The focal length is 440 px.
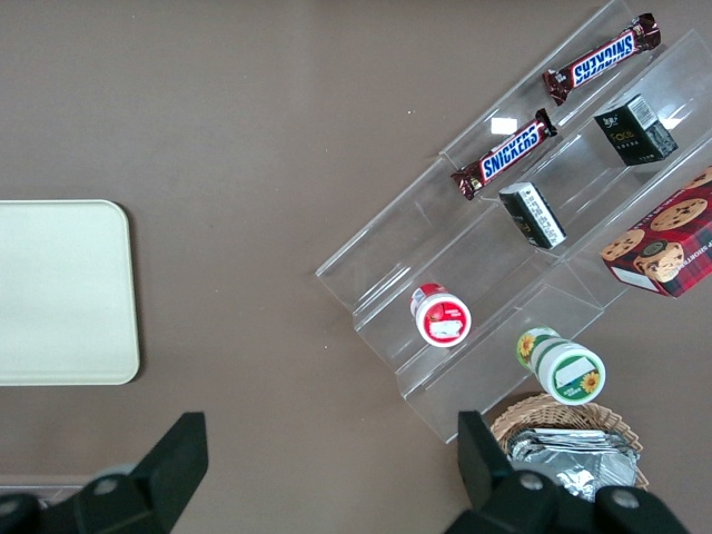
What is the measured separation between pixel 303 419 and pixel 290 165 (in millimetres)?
366

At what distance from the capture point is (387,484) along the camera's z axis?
2.166 ft

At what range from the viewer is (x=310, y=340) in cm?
62.9

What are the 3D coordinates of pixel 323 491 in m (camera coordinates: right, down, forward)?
(-0.059, 0.341, 0.664)

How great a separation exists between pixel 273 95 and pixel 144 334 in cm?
37.9

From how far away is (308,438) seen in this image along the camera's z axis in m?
0.652

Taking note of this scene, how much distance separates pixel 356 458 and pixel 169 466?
0.591 metres

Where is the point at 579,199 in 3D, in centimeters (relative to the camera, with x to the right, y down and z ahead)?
(28.8, -8.5, 59.0)

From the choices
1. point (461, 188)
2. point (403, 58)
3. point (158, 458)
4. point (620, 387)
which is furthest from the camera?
point (620, 387)

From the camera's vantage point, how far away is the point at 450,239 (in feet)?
1.977

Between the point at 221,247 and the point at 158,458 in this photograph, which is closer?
the point at 158,458

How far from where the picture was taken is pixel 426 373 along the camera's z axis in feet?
1.782

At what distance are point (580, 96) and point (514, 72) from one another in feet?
0.284

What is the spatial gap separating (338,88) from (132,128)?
279mm

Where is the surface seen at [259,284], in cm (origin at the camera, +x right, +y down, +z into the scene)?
(-14.5, 2.9, 61.9)

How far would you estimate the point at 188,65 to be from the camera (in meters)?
0.577

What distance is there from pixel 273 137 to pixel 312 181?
7.8cm

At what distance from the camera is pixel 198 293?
62.2 cm

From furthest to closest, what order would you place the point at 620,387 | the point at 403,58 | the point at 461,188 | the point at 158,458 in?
the point at 620,387 > the point at 403,58 > the point at 461,188 > the point at 158,458

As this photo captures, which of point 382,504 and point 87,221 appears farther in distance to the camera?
point 382,504

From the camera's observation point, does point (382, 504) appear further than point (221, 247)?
Yes

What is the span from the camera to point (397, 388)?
638 mm

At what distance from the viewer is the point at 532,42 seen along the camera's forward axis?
572 millimetres
